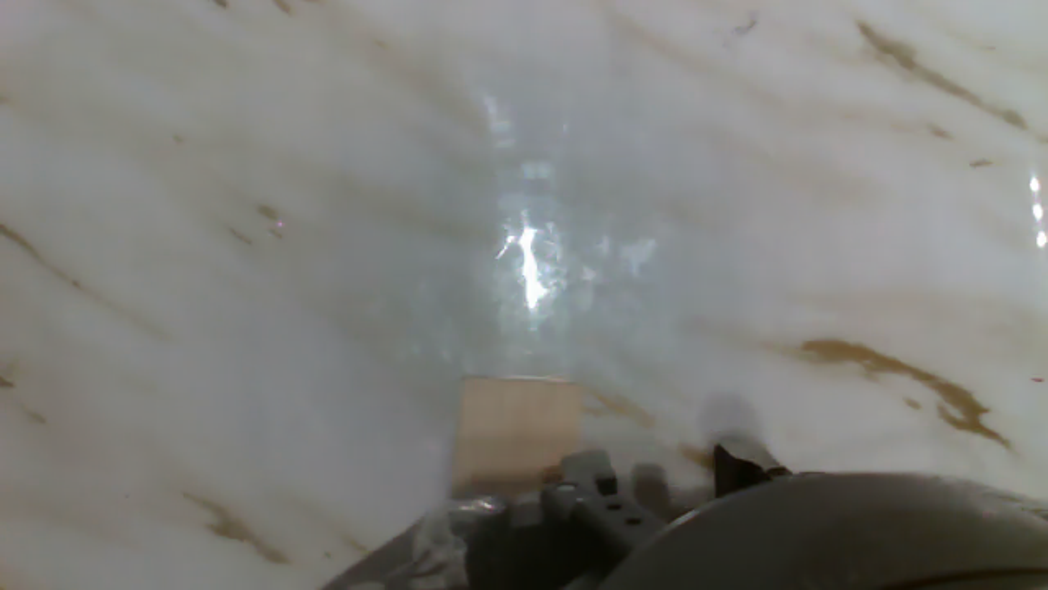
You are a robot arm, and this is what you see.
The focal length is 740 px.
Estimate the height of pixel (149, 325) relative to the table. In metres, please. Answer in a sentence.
It's 0.000m up.
